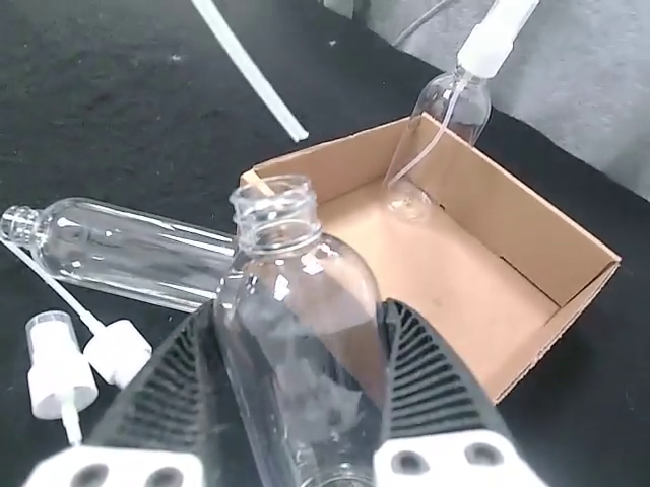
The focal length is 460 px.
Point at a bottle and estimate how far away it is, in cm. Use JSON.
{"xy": [297, 304], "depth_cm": 11.2}
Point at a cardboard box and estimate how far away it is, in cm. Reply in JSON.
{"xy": [500, 271], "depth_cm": 30.7}
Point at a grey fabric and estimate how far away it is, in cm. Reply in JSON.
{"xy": [574, 76], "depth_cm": 42.4}
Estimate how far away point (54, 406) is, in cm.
18.1
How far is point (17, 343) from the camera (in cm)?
20.7
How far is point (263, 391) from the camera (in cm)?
11.5
